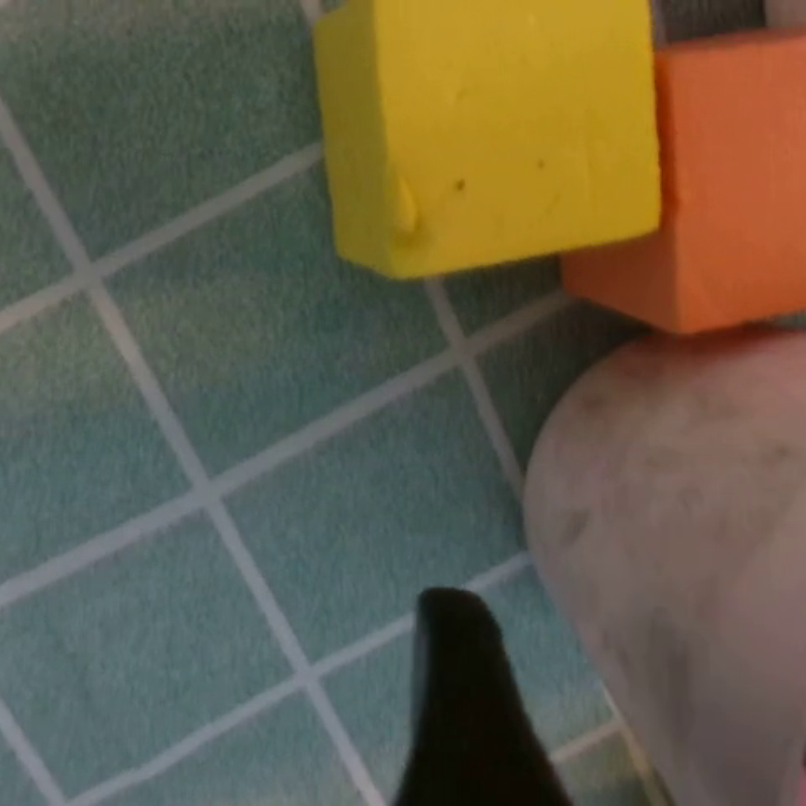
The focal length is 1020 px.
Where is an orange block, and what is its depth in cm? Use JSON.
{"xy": [724, 183], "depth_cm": 13.2}
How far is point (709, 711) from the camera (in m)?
0.111
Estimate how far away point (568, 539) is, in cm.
15.2
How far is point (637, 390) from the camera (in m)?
0.151
